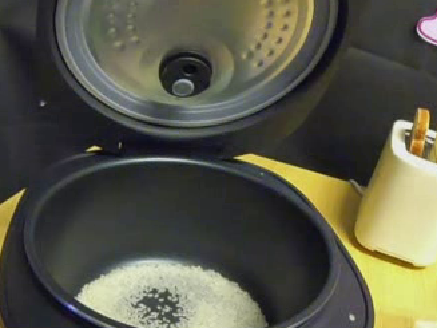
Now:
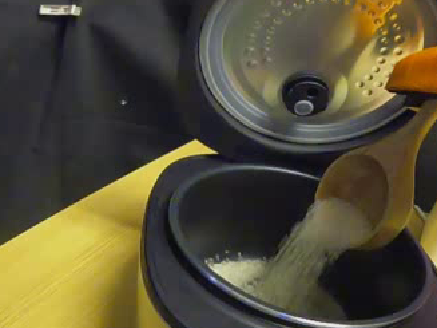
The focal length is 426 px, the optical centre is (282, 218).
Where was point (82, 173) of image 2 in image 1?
[8, 181]
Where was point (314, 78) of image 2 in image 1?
[192, 53]
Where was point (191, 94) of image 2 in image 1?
[57, 85]
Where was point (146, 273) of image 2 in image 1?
[0, 304]
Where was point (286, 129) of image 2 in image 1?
[169, 113]
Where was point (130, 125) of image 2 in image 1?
[49, 126]
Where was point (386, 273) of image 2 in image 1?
[291, 269]
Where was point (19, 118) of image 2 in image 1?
out of view
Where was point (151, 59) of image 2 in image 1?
hidden
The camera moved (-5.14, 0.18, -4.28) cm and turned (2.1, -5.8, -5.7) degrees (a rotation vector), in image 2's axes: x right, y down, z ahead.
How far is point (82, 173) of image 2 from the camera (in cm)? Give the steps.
Same point in image 1: (8, 181)
Lens distortion: too large to triangulate
Depth ≈ 90.8 cm
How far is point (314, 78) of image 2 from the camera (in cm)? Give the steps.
Same point in image 1: (192, 53)
Lens distortion: too large to triangulate
Depth ≈ 34.8 cm
